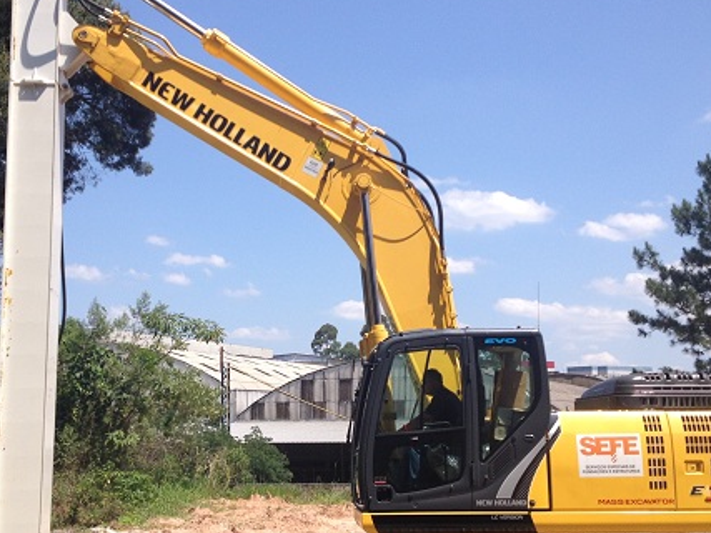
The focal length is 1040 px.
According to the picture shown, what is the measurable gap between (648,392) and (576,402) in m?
0.83

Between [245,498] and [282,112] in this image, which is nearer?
[282,112]

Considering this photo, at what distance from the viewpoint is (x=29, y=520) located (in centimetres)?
852

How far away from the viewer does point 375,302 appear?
9214 mm

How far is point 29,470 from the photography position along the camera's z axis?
8562mm

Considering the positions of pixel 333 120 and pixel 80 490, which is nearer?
pixel 333 120

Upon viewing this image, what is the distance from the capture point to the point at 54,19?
30.8 ft

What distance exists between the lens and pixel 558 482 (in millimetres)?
8211

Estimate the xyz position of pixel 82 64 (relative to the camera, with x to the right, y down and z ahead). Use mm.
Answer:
(-2509, -1857, 9577)

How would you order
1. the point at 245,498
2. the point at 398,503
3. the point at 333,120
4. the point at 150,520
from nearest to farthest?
1. the point at 398,503
2. the point at 333,120
3. the point at 150,520
4. the point at 245,498

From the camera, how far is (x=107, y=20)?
9.62m

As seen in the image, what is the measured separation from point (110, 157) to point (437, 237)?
56.4 feet

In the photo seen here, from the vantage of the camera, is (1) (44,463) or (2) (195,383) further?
(2) (195,383)

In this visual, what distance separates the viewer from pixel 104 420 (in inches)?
890

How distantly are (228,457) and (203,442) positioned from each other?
92cm

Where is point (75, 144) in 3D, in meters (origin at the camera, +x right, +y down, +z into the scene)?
(-6.70, -2.93, 24.90)

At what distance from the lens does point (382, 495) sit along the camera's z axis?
8.20 m

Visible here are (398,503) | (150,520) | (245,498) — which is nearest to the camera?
(398,503)

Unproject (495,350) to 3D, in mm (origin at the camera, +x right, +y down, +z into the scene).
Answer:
(1117, 673, 8343)

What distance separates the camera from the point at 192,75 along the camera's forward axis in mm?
9671

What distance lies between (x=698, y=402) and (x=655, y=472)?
88 centimetres

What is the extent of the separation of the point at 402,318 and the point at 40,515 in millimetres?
3497

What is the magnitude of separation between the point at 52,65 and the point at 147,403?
15.1 metres
